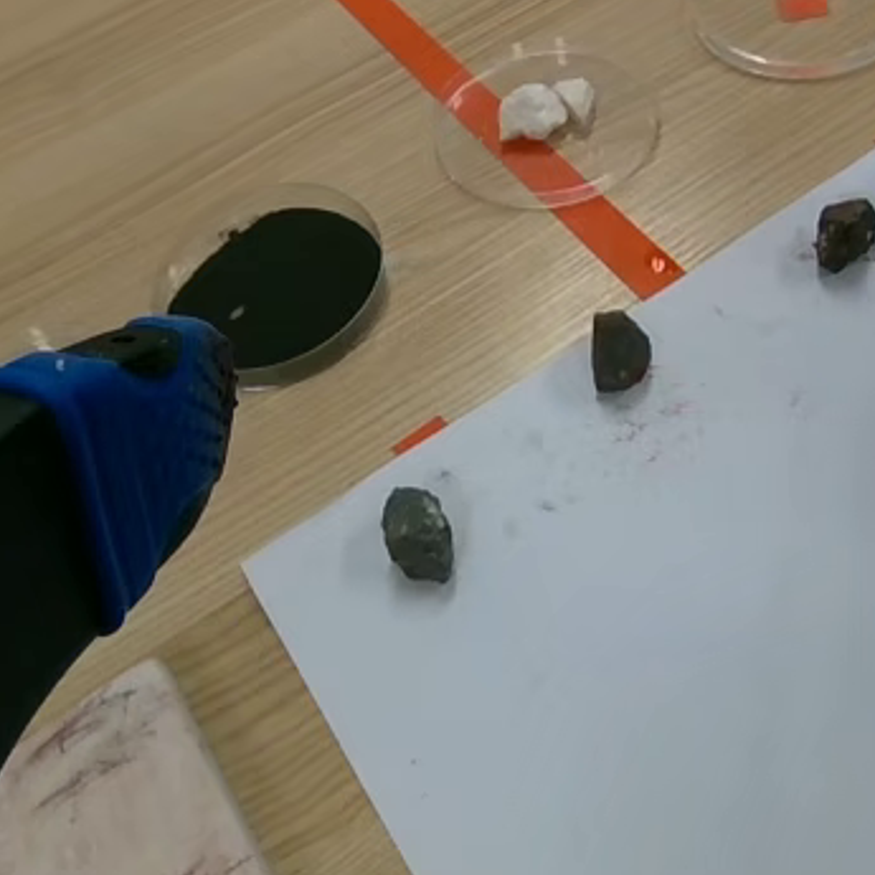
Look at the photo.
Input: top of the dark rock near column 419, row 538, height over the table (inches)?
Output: It reaches 0.8 in.
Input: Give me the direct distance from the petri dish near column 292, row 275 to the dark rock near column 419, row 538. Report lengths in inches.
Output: Approximately 5.2 in.
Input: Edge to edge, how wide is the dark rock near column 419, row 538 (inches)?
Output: I'd put it at 0.8 in.
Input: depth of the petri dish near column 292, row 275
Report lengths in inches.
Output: The depth is 14.8 in.
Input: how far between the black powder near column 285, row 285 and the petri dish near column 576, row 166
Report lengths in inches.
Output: Roughly 4.8 in in a straight line.
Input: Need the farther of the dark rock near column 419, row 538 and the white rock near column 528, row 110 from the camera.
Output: Farther: the white rock
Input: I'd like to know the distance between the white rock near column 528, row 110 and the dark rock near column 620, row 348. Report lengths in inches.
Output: approx 4.9 in
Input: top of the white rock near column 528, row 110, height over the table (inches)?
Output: It reaches 0.6 in.
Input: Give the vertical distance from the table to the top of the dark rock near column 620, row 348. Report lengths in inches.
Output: It reaches 0.8 in.
